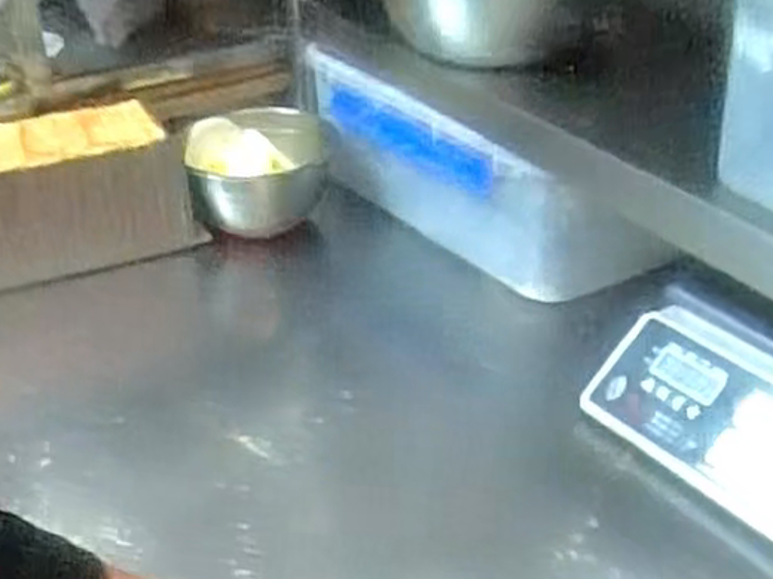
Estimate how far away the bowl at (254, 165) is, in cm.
110.7
